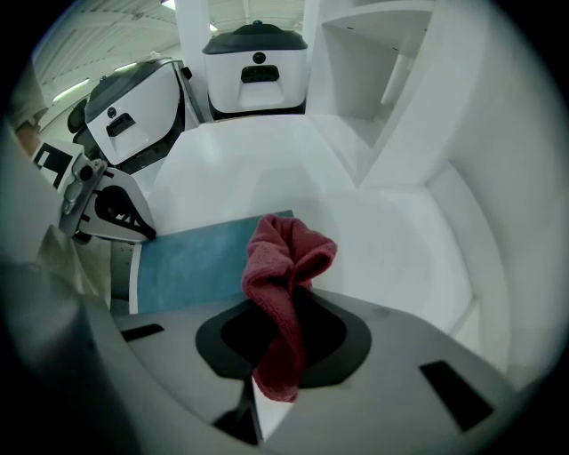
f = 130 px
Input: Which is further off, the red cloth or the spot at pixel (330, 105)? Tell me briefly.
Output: The spot at pixel (330, 105) is the more distant one.
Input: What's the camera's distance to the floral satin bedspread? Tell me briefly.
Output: I can't find the floral satin bedspread in this picture.
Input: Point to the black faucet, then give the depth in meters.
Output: There isn't a black faucet in this view.
